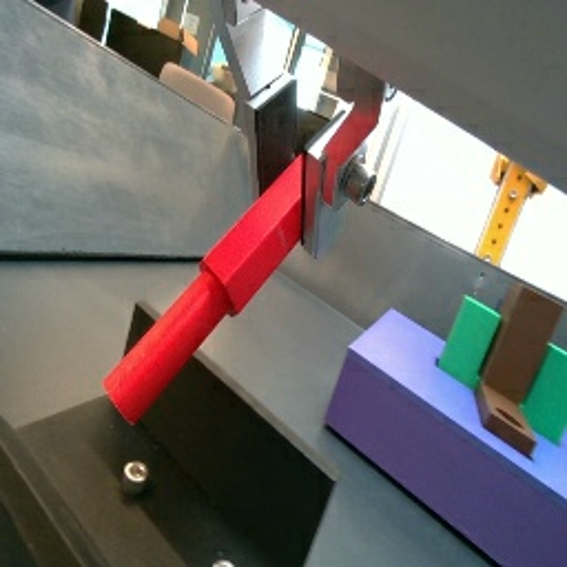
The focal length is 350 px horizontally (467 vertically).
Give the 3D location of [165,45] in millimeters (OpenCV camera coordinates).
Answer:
(-931, -1480, 2842)

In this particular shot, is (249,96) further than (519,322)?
No

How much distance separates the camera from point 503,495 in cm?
21.7

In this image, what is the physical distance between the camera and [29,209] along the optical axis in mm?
281

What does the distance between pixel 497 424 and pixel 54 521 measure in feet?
0.849

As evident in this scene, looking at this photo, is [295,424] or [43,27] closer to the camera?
[295,424]

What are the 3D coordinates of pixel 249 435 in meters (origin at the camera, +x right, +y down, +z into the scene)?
(-0.012, 0.050, 0.152)

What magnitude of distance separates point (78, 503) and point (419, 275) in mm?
498

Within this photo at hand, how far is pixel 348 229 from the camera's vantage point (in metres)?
0.574

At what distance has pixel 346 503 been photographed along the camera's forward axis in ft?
0.692

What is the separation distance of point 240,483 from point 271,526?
1.9cm

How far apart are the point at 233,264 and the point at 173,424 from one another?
8.1 cm

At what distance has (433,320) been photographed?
0.514 m

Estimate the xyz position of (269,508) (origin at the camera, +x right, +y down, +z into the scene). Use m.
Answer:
(-0.004, 0.073, 0.148)

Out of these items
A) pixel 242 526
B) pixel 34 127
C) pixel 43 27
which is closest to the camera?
pixel 242 526

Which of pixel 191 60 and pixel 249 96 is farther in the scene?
pixel 191 60

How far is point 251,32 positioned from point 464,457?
0.228 meters

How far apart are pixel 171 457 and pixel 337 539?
0.094 m

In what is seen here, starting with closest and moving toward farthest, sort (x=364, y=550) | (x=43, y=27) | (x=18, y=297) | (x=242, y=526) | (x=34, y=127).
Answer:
(x=242, y=526), (x=364, y=550), (x=18, y=297), (x=34, y=127), (x=43, y=27)

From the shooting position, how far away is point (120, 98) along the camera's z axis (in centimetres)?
41.3

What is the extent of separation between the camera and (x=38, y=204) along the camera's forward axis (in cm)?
28.8

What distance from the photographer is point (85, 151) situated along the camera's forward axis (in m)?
0.345

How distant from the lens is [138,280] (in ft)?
1.107
